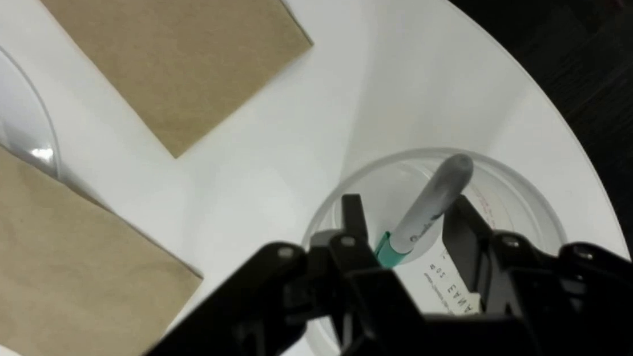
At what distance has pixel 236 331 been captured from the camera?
90 mm

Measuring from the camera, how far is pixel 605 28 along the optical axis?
0.94 metres

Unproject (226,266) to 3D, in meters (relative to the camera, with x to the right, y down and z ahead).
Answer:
(-0.054, 0.053, 0.254)

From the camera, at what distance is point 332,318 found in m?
0.12

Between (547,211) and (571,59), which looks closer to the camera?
(547,211)

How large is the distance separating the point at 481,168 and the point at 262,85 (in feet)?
0.44

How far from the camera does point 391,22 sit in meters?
0.23

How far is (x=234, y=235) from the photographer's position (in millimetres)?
251

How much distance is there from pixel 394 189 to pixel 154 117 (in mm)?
145

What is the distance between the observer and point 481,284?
134mm

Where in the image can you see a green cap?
(392, 253)

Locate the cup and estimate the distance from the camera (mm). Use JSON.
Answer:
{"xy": [514, 196], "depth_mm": 245}

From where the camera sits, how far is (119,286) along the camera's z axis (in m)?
0.25

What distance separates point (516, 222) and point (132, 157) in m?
0.23

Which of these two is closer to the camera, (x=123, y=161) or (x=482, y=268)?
(x=482, y=268)

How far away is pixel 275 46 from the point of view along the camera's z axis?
0.23 m

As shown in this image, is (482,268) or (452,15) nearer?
(482,268)

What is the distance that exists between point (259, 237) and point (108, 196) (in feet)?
0.30

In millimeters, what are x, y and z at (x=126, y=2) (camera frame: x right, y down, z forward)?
(-103, -95, 229)
